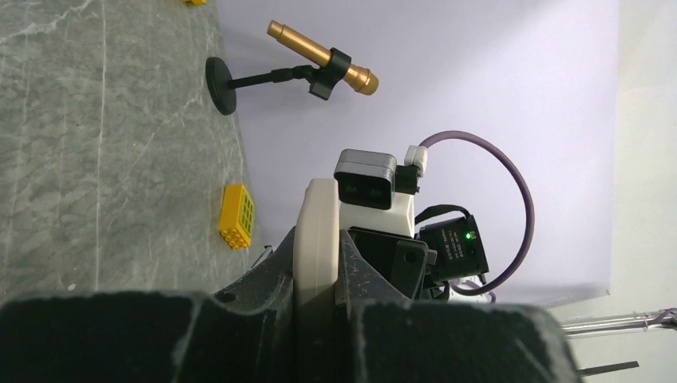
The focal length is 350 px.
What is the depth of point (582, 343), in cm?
93.0
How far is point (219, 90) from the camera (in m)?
0.639
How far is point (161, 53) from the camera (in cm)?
47.8
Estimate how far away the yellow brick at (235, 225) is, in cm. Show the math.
Actual span ≈ 11.6 cm
Edges: (233, 249), (239, 184)
Span in the image = sqrt((239 - 233)^2 + (249 - 184)^2) = 65 px
Distance = focal length * actual span / span in the image = 350 * 11.6 / 65 = 62.5 cm
